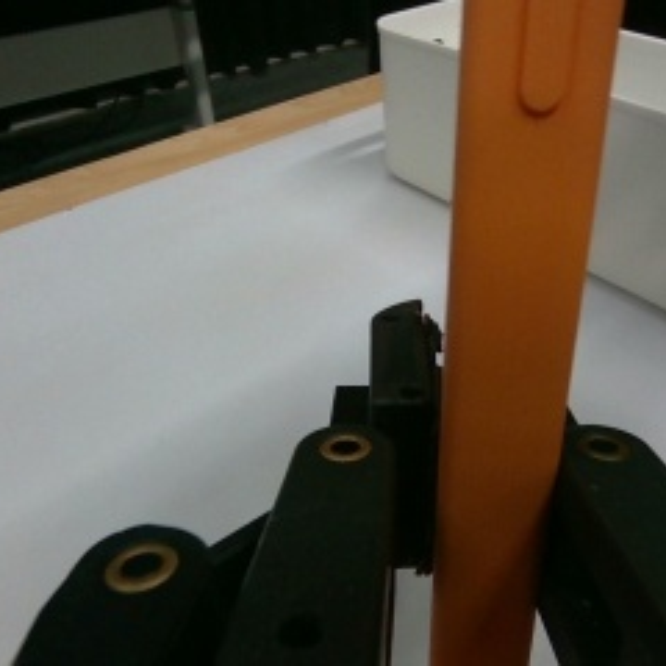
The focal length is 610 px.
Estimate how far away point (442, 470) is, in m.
0.072
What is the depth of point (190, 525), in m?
0.212
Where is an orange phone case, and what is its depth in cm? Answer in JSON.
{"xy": [536, 43], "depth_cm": 5.3}
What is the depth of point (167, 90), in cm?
216.7
